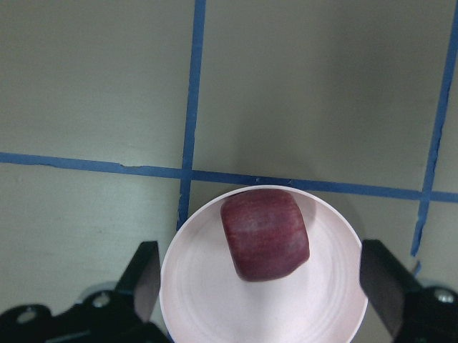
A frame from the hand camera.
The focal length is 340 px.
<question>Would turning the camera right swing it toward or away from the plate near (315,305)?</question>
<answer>Toward</answer>
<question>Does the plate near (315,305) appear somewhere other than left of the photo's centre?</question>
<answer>Yes</answer>
